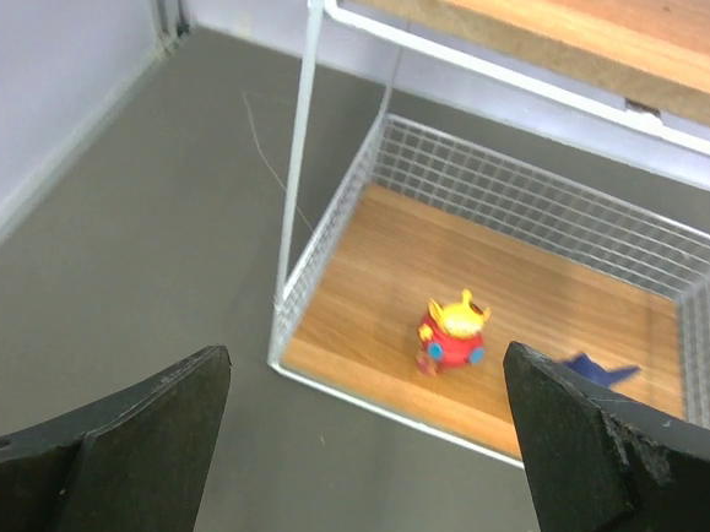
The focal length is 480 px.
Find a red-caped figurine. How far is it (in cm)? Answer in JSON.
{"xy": [449, 330], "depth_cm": 28.3}
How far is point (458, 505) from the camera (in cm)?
30.0
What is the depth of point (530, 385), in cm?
12.6
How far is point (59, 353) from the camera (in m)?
0.306
